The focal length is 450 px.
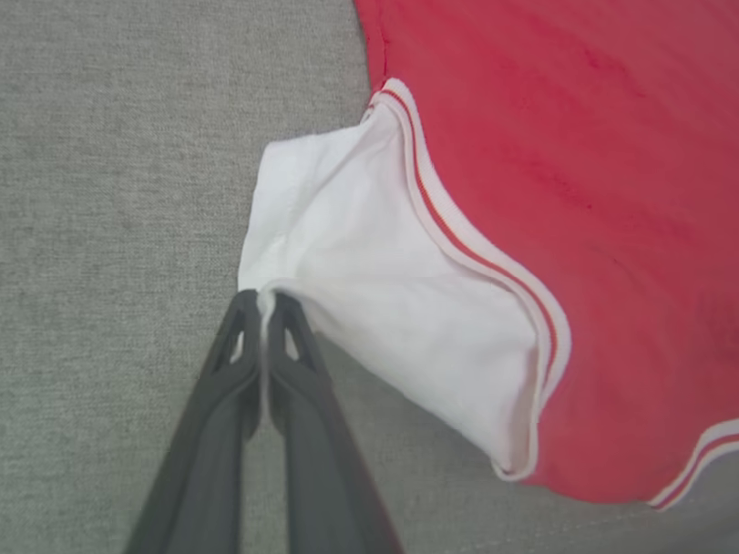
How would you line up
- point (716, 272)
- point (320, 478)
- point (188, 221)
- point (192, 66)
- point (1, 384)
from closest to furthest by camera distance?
point (320, 478)
point (1, 384)
point (188, 221)
point (192, 66)
point (716, 272)

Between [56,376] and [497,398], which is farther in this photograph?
[497,398]

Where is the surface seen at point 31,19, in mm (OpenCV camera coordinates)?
(-139, -108, 158)

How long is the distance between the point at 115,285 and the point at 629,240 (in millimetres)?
217

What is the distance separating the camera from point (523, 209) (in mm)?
206

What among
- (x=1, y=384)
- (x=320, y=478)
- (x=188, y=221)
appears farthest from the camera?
(x=188, y=221)

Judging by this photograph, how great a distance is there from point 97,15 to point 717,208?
30.9cm

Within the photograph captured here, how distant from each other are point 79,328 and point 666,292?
0.23m

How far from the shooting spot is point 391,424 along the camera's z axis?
161 mm

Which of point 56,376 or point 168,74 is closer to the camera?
point 56,376

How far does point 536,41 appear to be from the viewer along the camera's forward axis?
0.25 m

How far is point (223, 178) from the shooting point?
162 millimetres

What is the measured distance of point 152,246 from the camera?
0.474ft

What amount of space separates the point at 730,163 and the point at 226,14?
10.74 inches

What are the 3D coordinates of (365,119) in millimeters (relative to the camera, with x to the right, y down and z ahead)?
(-1, -65, 185)

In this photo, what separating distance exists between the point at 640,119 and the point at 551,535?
0.21 meters

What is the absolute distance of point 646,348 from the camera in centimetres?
19.9

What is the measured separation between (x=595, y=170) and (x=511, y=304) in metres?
0.10

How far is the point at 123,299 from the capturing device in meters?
0.14

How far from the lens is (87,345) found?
129mm

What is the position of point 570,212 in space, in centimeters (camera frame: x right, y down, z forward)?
(8.8, -2.9, 21.5)

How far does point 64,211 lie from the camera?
0.450 feet

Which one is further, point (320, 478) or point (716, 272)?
point (716, 272)
